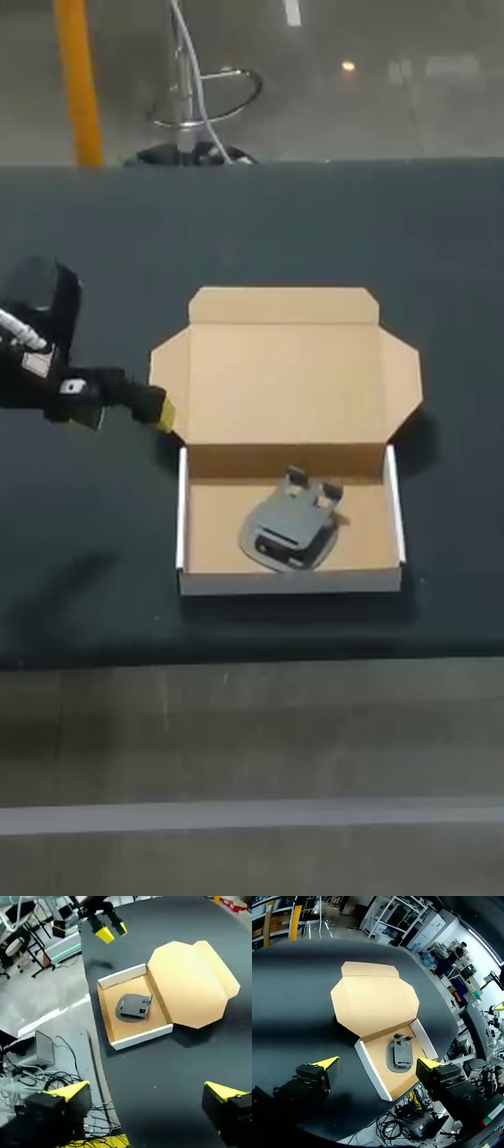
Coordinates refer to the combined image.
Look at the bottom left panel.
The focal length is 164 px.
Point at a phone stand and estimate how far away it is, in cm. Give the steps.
Location: (135, 1006)
Edges: (131, 1022), (135, 994)
Apparent span = √((135 - 131)² + (1022 - 994)²) = 28 px
Real span ≈ 7.1 cm
Distance = focal length × real span / apparent span = 164 × 7.1 / 28 = 41.6 cm
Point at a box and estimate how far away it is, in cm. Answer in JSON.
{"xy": [193, 981], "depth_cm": 37.7}
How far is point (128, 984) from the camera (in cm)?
46.2
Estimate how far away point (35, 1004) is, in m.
1.512
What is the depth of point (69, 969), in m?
1.630
